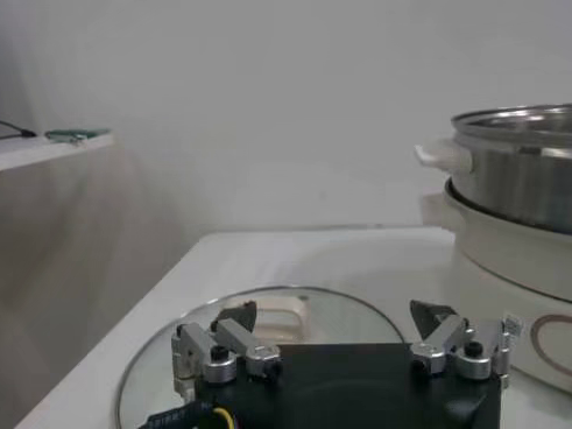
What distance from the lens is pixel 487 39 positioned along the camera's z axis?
0.585 metres

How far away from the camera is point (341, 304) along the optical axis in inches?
18.53

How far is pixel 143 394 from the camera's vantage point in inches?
14.14

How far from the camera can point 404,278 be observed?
0.529 metres

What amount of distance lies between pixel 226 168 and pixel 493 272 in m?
0.526

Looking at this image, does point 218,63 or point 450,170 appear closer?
point 450,170

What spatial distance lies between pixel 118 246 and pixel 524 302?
2.529ft

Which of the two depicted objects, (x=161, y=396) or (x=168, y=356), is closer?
(x=161, y=396)

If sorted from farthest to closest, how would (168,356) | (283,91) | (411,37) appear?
1. (283,91)
2. (411,37)
3. (168,356)

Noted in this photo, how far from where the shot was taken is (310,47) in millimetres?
641

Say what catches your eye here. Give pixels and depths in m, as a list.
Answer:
- cover [289,313]: 0.367 m

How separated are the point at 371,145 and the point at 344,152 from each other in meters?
0.049

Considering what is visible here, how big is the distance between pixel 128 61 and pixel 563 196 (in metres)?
0.706

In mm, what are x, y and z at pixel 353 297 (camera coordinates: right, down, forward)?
(86, 106, 480)

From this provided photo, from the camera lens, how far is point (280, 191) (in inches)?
28.97

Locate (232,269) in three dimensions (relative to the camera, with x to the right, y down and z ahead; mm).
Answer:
(-82, 86, 602)

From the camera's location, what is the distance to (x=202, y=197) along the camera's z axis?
768mm

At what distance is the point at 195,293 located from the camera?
54.3 centimetres
